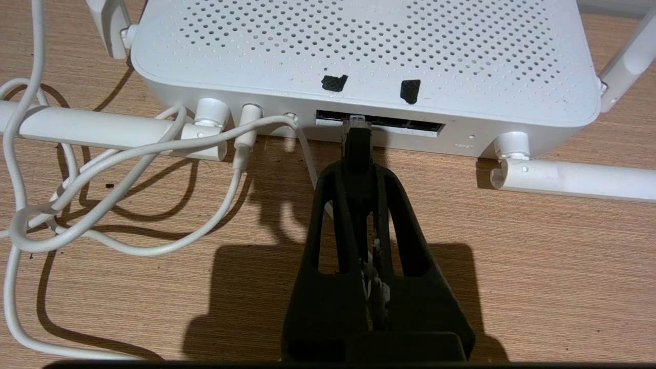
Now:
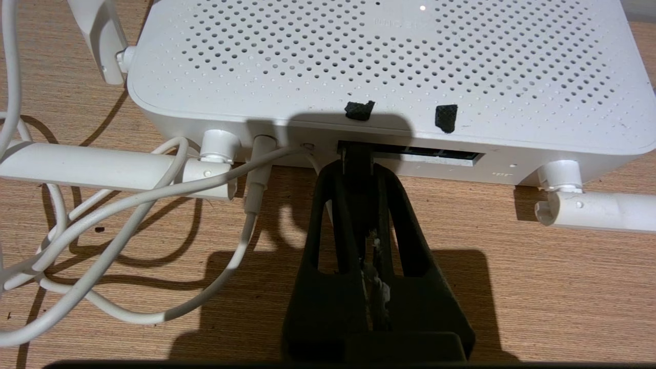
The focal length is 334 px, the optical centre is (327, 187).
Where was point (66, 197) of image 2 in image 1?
[78, 157]
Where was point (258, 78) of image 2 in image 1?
[246, 53]
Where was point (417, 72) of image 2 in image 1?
[387, 51]
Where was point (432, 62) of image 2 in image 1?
[401, 43]
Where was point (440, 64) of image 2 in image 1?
[408, 45]
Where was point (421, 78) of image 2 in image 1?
[390, 57]
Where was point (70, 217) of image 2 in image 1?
[81, 171]
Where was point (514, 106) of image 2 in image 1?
[471, 82]
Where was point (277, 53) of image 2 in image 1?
[263, 32]
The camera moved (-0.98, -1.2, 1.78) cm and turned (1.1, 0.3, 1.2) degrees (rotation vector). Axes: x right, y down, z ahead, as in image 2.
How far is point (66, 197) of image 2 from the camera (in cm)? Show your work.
In image 1: (78, 157)
Lens distortion: small
Without the rotation = (78, 157) rotated by (-1.1, -0.3, -1.2) degrees = (75, 169)
Shift in y = 169 - 197 = -28 px
Pixels from centre = 169 - 187 = -18 px
Depth = (focal length * move down - pixels from centre * move ahead) / shift = (334 * (-1.2) - (-18) * 1.78) / (-28) = (-400.8 - (-32.04)) / (-28) = -368.76 / (-28) = 13.2 cm
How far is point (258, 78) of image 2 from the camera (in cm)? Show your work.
In image 1: (246, 53)
Lens distortion: small
Without the rotation = (246, 53) rotated by (-1.1, -0.3, -1.2) degrees = (242, 62)
Shift in x = 242 - 258 = -16 px
Pixels from centre = 242 - 327 = -85 px
Depth = (focal length * move right - pixels from centre * move ahead) / shift = (334 * (-0.98) - (-85) * 1.78) / (-16) = (-327.32 - (-151.3)) / (-16) = -176.02 / (-16) = 11.0 cm
